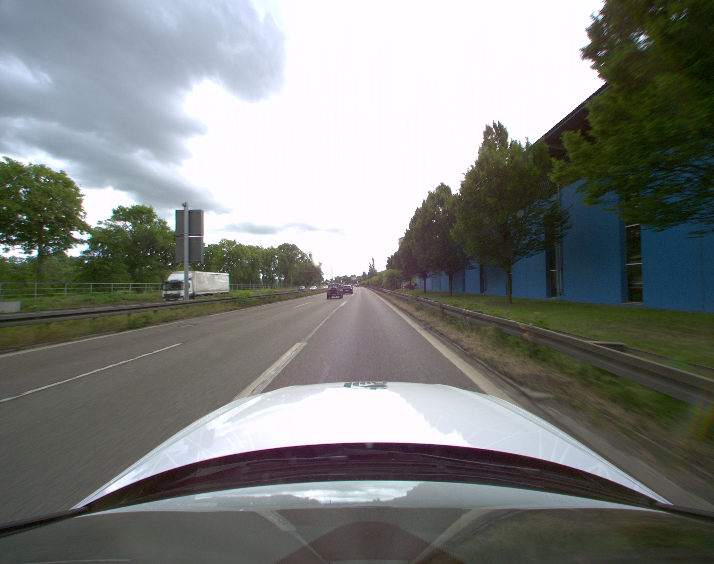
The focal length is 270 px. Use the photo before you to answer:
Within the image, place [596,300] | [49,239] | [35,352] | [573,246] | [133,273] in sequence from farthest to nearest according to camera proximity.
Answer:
[133,273] → [49,239] → [573,246] → [596,300] → [35,352]

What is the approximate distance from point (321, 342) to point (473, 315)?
3979 mm

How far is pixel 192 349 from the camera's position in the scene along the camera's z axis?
651 cm

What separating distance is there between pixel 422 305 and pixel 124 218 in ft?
139

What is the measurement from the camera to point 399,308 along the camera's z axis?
1582cm

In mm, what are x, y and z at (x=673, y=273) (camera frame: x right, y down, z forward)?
(15422, -332, 13221)

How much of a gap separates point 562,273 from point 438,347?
65.3 ft

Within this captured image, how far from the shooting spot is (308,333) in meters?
8.36

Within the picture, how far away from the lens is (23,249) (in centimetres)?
2635

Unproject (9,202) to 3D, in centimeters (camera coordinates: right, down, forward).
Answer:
(-2901, -632, 2197)

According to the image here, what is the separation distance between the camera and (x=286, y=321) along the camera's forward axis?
37.1 ft

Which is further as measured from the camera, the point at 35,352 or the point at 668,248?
the point at 668,248

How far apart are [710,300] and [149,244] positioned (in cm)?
5113

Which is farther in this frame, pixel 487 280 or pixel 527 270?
pixel 487 280

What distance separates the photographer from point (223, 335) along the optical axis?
27.7 feet

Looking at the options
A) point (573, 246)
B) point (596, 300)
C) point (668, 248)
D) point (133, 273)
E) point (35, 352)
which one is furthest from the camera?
point (133, 273)

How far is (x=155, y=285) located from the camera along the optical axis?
129 ft

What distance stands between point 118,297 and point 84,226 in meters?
8.75

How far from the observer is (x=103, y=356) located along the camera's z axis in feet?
19.6

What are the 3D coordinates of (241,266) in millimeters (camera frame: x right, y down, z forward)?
(-28727, -3313, 63883)

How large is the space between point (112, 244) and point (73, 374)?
3642cm

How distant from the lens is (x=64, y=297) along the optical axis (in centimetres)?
2549

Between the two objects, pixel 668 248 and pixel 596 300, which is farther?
pixel 596 300
